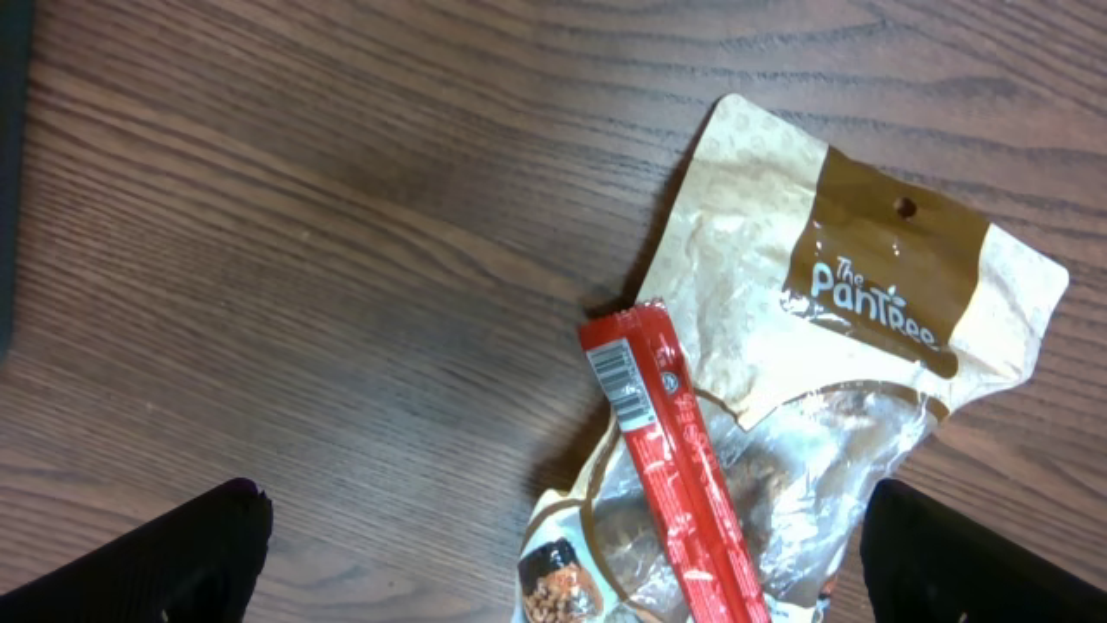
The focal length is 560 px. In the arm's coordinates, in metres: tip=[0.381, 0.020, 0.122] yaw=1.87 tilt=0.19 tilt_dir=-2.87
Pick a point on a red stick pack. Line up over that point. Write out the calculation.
Red stick pack: at (632, 346)
Where the gripper would land: (552, 314)
Offset right in the picture ≈ 0.028 m
Offset up in the picture ≈ -0.007 m
Picture right, in the arm's axes = (cos(yaw), sin(yaw)) = (cos(1.87), sin(1.87)) = (-0.295, 0.956)
Picture up, in the arm's axes = (-sin(yaw), cos(yaw)) = (-0.956, -0.295)
Move = offset right · picture right + offset up · picture up = 0.028 · (-0.295, 0.956) + (-0.007) · (-0.956, -0.295) = (-0.002, 0.029) m
Target = tip + move = (0.381, 0.020) + (-0.002, 0.029) = (0.379, 0.049) m
Length of the move = √((-0.002)² + 0.029²) = 0.029 m
Already lined up (within 0.02 m)? 0.029 ≥ 0.02, so no
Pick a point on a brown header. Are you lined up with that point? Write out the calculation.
Brown header: at (886, 253)
Where the gripper would land: (552, 314)
Offset right in the picture ≈ 0.115 m
Offset up in the picture ≈ 0.028 m
Picture right, in the arm's axes = (cos(yaw), sin(yaw)) = (cos(1.87), sin(1.87)) = (-0.295, 0.956)
Picture up, in the arm's axes = (-sin(yaw), cos(yaw)) = (-0.956, -0.295)
Move = offset right · picture right + offset up · picture up = 0.115 · (-0.295, 0.956) + 0.028 · (-0.956, -0.295) = (-0.061, 0.102) m
Target = tip + move = (0.381, 0.020) + (-0.061, 0.102) = (0.320, 0.122) m
Length of the move = √((-0.061)² + 0.102²) = 0.119 m
Lined up (within 0.02 m)? 0.119 ≥ 0.02, so no
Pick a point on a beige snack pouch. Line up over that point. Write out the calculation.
Beige snack pouch: at (862, 303)
Where the gripper would land: (552, 314)
Offset right in the picture ≈ 0.106 m
Offset up in the picture ≈ 0.011 m
Picture right, in the arm's axes = (cos(yaw), sin(yaw)) = (cos(1.87), sin(1.87)) = (-0.295, 0.956)
Picture up, in the arm's axes = (-sin(yaw), cos(yaw)) = (-0.956, -0.295)
Move = offset right · picture right + offset up · picture up = 0.106 · (-0.295, 0.956) + 0.011 · (-0.956, -0.295) = (-0.042, 0.098) m
Target = tip + move = (0.381, 0.020) + (-0.042, 0.098) = (0.339, 0.118) m
Length of the move = √((-0.042)² + 0.098²) = 0.107 m
Already lined up (within 0.02 m)? 0.107 ≥ 0.02, so no
